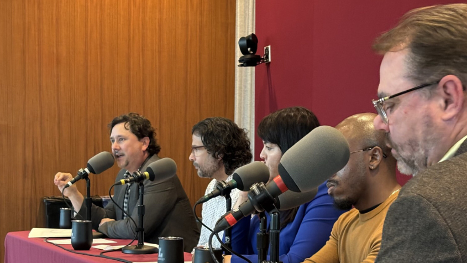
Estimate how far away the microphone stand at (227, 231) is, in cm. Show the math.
Edges: (227, 193), (226, 255)
Actual size ≈ 20.5 cm
Size in the image = √((227 − 226)² + (255 − 193)²) = 62 px
Focal length ≈ 540 px
Depth = focal length × actual size / size in the image = 540 × 20.5 / 62 = 178.5 cm
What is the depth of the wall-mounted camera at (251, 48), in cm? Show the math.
Edges: (253, 33), (253, 66)
Actual size ≈ 29.9 cm
Size in the image = 66 − 33 = 33 px
Depth = focal length × actual size / size in the image = 540 × 29.9 / 33 = 489.3 cm
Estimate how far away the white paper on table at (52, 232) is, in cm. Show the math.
Edges: (29, 232), (71, 232)
Actual size ≈ 23.4 cm
Size in the image = 71 − 29 = 42 px
Depth = focal length × actual size / size in the image = 540 × 23.4 / 42 = 300.9 cm
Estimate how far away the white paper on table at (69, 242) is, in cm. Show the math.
Edges: (50, 242), (115, 240)
Actual size ≈ 33.0 cm
Size in the image = √((115 − 50)² + (242 − 240)²) = 65 px
Depth = focal length × actual size / size in the image = 540 × 33.0 / 65 = 274.2 cm
